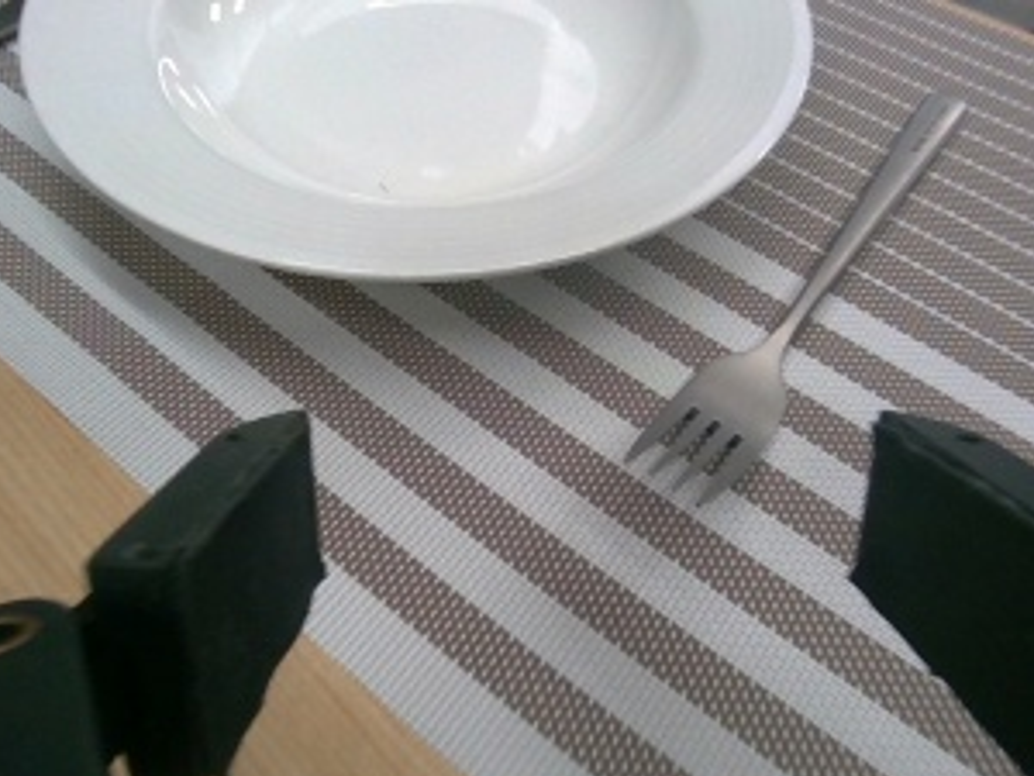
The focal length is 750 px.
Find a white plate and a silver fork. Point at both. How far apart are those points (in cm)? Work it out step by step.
White plate: at (360, 139), depth ≈ 21.8 cm
Silver fork: at (715, 425), depth ≈ 17.3 cm
Offset across the image ≈ 12.4 cm
Depth offset = 21.8 − 17.3 = 4.5 cm
Straight-line distance = √(offset across the image² + depth offset²) = √(12.4² + 4.5²) = 13.2 cm
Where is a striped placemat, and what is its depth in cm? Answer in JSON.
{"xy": [629, 646], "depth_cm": 15.3}
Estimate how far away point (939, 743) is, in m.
0.145
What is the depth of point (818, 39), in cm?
25.9
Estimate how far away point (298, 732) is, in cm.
14.3
